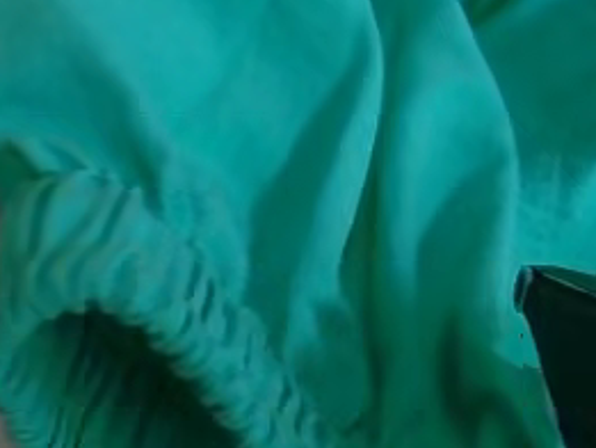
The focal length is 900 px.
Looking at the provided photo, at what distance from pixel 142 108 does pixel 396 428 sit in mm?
47

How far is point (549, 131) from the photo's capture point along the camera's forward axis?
0.145m

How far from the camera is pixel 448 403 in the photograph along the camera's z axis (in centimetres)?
11.0

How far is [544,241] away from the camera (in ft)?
0.443

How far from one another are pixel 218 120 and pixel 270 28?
1.6cm

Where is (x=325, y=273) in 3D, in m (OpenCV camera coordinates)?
(0.003, 0.006, 0.111)

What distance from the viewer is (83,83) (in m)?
0.100

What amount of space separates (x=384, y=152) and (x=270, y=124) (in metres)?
0.018

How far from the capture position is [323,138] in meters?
0.118

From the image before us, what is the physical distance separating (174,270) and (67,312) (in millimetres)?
11

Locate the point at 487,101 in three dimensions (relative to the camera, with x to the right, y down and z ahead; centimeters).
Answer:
(2.7, -1.8, 13.7)

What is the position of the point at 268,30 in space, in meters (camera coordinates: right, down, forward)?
(-0.004, -0.026, 0.120)

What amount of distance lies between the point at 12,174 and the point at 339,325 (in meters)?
0.043

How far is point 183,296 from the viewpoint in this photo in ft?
0.269

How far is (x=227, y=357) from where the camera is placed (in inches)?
3.32

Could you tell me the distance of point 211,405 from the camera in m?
0.086

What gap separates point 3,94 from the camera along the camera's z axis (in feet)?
0.327

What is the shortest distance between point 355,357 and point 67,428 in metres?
0.037
